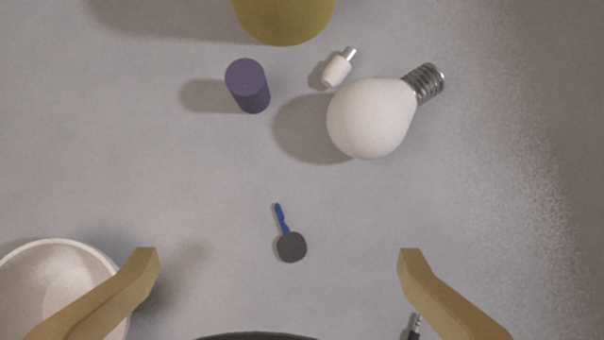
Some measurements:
Tell which is farther away: the bulb near (379, 110) or the key near (289, 241). Tell me briefly.
Answer: The key.
camera to the plug near (339, 67) distance pls
Measure in inches. Tell me briefly.
Answer: Estimated at 10.9 inches.
what depth is the bowl near (49, 283) at
Measure in inches. Tell me briefly.
Answer: It's roughly 10.6 inches from the lens.
